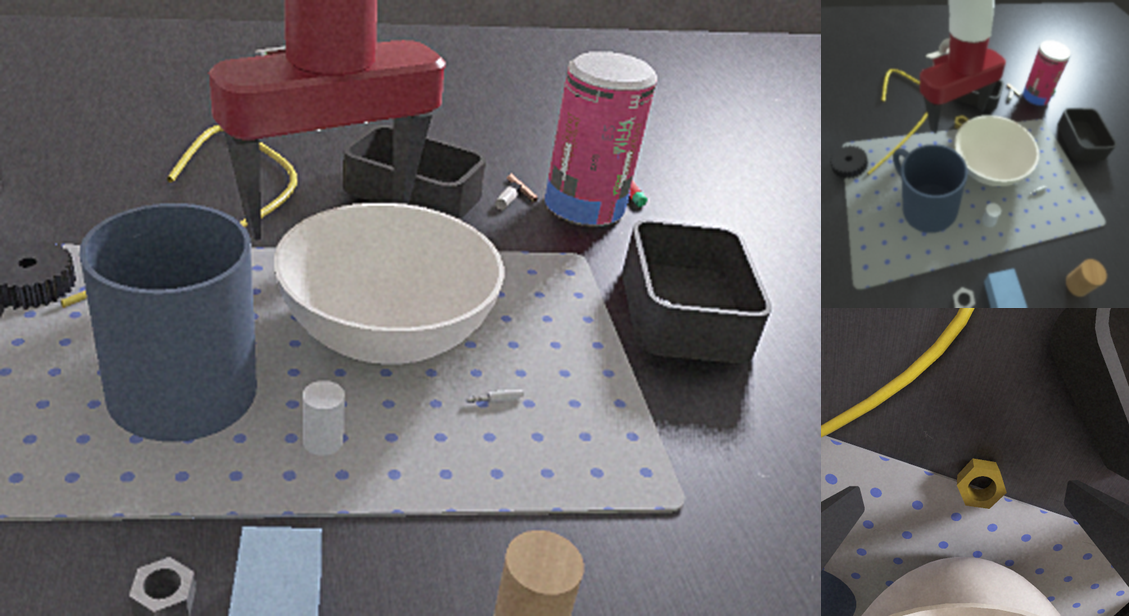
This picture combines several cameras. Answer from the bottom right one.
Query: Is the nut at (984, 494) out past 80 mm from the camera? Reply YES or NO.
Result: YES.
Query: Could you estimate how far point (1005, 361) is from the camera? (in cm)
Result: Approximately 9.6 cm.
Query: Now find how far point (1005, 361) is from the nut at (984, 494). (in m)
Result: Straight line: 0.076 m.
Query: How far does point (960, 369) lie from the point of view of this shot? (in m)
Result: 0.096 m.
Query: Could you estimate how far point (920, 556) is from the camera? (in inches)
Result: Looks like 5.6 in.
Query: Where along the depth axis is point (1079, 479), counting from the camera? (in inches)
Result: Approximately 5.0 in.
